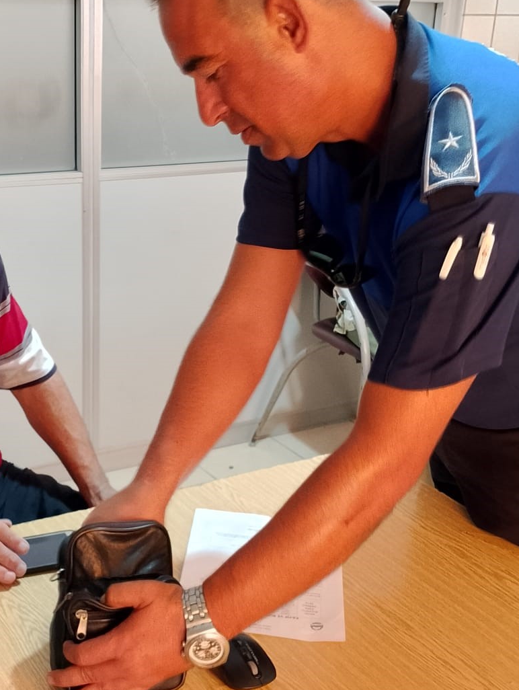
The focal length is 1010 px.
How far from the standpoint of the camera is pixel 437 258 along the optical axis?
3.51 ft

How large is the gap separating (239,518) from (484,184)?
614mm

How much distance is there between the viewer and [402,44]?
1.20 metres

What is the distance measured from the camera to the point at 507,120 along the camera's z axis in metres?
1.12

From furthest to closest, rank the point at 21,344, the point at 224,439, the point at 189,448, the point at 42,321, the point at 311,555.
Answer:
the point at 224,439
the point at 42,321
the point at 21,344
the point at 189,448
the point at 311,555

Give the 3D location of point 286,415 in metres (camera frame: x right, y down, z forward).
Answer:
(0.09, 0.25, 3.61)

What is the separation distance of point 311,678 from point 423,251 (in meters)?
0.48

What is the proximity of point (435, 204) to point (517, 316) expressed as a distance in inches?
12.1

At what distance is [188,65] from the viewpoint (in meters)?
1.15

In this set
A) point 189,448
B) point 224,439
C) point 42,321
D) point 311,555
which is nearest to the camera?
point 311,555

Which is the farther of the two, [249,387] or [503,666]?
[249,387]

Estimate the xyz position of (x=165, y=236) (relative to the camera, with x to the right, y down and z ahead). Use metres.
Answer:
(-0.29, -0.33, 3.11)

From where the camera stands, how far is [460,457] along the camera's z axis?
152 centimetres

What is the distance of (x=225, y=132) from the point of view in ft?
10.6

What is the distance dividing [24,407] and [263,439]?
5.71 ft

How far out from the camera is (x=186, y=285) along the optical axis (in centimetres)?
320

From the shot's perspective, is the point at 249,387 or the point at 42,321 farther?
the point at 42,321

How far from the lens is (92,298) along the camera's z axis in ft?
9.91

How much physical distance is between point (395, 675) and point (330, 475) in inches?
9.5

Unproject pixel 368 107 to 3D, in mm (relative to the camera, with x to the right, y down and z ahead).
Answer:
(127, -280, 1213)

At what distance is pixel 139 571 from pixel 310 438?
8.08 ft

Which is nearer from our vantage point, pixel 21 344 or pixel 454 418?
pixel 454 418

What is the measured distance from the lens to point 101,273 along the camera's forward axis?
119 inches
